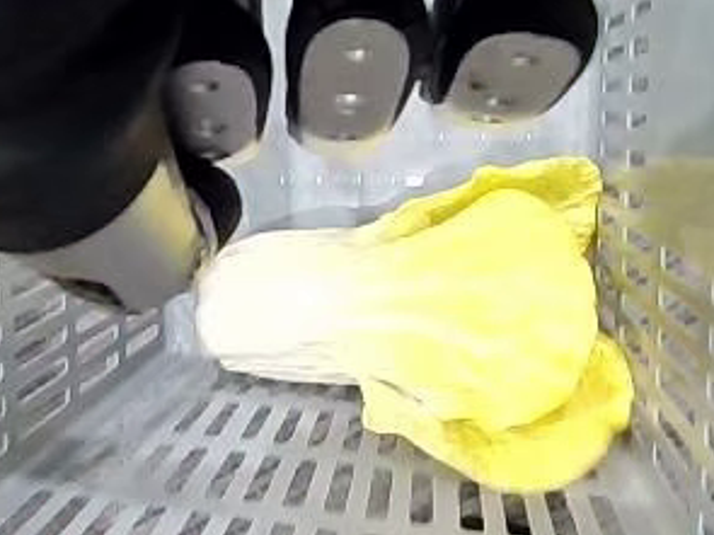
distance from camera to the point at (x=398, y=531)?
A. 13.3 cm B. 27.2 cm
B.
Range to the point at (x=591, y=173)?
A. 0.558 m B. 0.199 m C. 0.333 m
C.
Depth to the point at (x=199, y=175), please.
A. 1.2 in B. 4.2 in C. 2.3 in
B.
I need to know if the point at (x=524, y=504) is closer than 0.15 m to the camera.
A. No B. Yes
A.
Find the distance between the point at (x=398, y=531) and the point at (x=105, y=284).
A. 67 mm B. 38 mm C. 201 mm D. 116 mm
C.
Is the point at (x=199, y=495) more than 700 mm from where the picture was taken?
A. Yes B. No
B.
